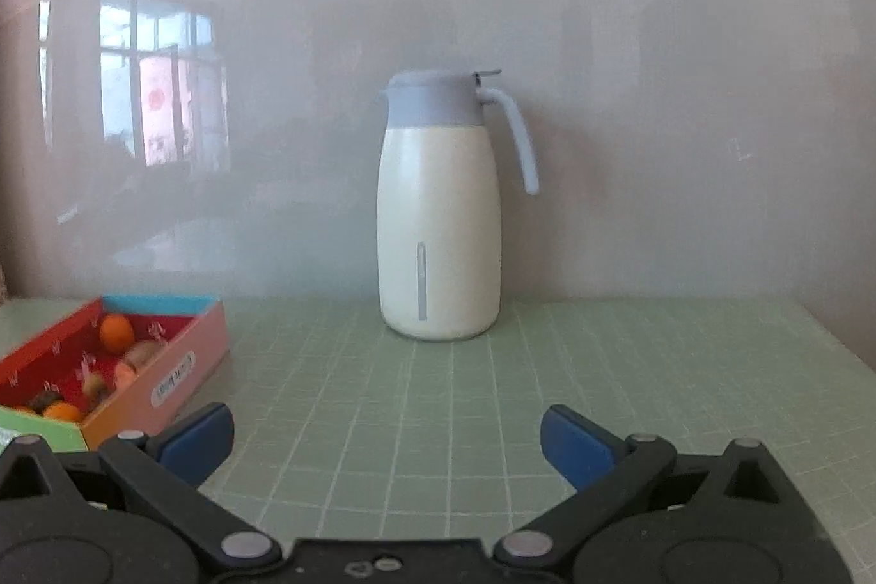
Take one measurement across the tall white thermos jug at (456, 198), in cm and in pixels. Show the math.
Physical span ≈ 25.7 cm
Edge pixels: (450, 338), (463, 72)
Span in the image = √((463 - 450)² + (338 - 72)²) = 266 px
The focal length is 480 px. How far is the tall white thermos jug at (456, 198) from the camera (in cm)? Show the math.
Distance = focal length · physical span / span in the image = 480 · 25.7 / 266 = 46.4 cm
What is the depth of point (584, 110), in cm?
49.3
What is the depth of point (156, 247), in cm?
63.3
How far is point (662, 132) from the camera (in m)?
0.484
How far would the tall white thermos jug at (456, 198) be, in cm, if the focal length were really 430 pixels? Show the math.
Distance = focal length · physical span / span in the image = 430 · 25.7 / 266 = 41.5 cm
